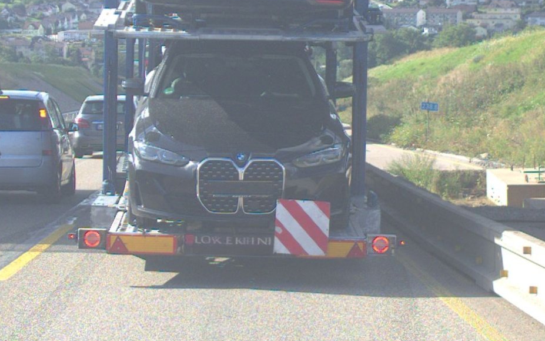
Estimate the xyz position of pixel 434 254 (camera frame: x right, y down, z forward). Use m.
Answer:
(1.57, 0.80, 19.57)

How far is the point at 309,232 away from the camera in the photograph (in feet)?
50.9

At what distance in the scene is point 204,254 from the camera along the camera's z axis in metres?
15.8

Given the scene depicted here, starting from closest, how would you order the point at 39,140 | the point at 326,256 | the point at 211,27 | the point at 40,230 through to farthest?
the point at 326,256 → the point at 211,27 → the point at 40,230 → the point at 39,140

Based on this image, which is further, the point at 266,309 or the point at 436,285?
the point at 436,285

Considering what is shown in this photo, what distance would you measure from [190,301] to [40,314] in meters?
1.40

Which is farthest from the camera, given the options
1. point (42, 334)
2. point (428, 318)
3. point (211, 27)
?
point (211, 27)

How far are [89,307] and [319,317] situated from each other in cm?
169

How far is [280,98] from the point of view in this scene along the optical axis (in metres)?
16.4

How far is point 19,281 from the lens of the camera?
16.4 m

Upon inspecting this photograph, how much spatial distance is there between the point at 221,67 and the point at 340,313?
8.99ft

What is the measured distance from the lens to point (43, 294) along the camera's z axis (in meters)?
15.4

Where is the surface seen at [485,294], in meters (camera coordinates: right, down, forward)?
(1.65, 0.95, 15.71)

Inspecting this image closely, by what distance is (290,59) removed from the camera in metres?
17.6

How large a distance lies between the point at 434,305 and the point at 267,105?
2.50 metres

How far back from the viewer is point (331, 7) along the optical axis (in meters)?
16.1

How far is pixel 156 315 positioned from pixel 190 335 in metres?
1.12

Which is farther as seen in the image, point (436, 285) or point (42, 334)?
point (436, 285)

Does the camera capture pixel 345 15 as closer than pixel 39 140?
Yes

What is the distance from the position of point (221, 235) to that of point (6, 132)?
11.1 metres

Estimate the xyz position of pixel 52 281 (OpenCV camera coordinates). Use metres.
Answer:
(-1.80, 0.90, 16.41)

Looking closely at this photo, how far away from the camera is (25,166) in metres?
27.0

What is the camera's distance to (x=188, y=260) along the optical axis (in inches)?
622
